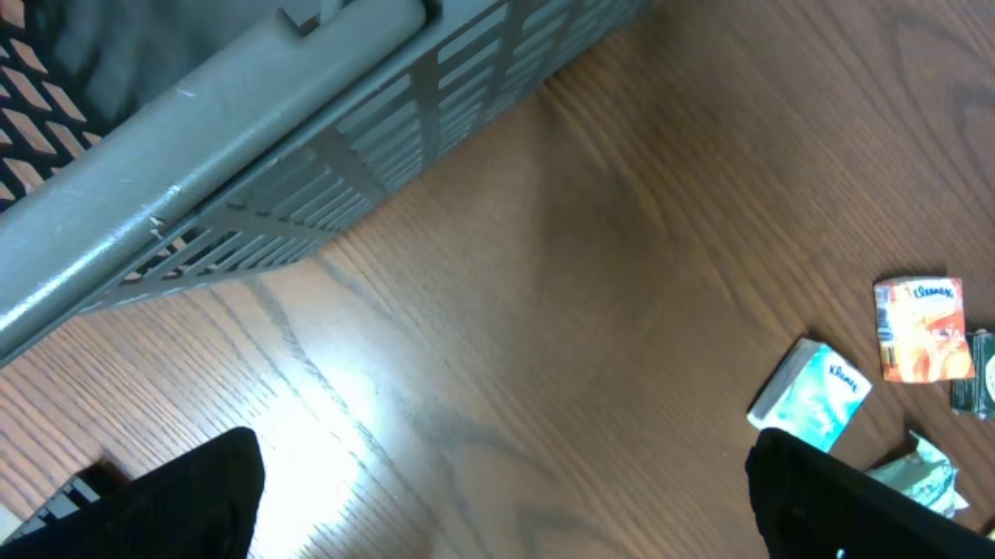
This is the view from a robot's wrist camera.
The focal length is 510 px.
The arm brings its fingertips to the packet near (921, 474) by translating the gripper 29.9 centimeters to the right, 20.9 centimeters down and 18.9 centimeters forward.
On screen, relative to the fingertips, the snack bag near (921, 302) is higher.
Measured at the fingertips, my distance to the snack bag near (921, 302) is 39.5 centimeters.
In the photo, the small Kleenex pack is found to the right of the gripper.
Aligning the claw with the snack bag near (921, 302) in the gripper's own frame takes 29.7 centimeters to the right and 9.7 centimeters down.
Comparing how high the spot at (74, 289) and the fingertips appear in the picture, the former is higher.
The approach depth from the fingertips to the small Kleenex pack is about 20.9 centimeters.
